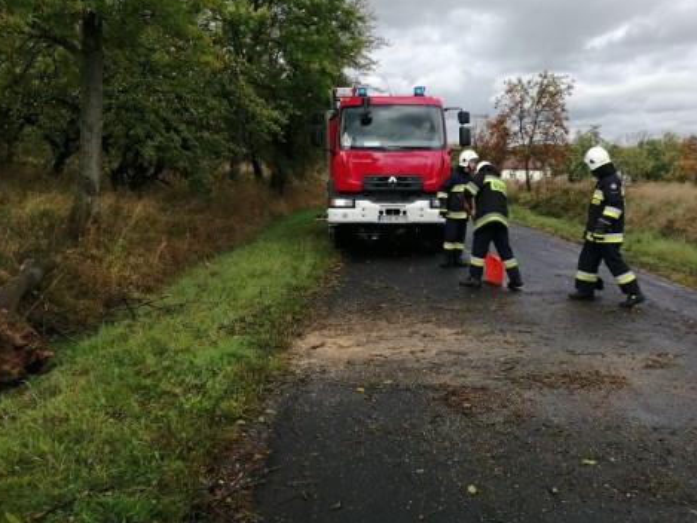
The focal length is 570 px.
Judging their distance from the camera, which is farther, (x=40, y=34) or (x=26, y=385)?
(x=40, y=34)

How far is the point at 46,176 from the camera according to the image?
1411 centimetres

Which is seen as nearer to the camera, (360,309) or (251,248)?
(360,309)

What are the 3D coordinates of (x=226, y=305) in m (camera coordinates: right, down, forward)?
(-1.44, 0.51, 6.81)

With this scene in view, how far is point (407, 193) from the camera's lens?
10.3 m

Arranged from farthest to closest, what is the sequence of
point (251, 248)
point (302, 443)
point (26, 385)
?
point (251, 248)
point (26, 385)
point (302, 443)

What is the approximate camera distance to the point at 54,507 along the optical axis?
286 cm

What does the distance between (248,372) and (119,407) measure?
107 centimetres

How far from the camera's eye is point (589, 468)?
336 centimetres

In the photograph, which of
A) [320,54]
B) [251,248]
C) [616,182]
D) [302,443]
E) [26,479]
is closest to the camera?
[26,479]

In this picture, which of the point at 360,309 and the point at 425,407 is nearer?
the point at 425,407

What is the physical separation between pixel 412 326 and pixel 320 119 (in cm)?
683

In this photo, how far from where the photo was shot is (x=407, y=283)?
857 centimetres

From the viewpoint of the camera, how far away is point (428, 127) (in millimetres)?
10658

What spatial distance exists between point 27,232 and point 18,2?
10.8 ft

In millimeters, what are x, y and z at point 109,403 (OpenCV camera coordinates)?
(-1671, 986, 4074)

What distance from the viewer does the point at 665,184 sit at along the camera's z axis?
72.2ft

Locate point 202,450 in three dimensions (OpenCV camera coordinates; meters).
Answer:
(-0.87, 1.13, 3.49)

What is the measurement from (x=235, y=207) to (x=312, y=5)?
676 cm

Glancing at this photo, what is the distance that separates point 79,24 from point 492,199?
23.7 ft

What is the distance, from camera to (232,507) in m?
3.09

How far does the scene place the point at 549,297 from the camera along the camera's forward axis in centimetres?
751

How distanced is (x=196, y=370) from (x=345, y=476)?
1.82 m
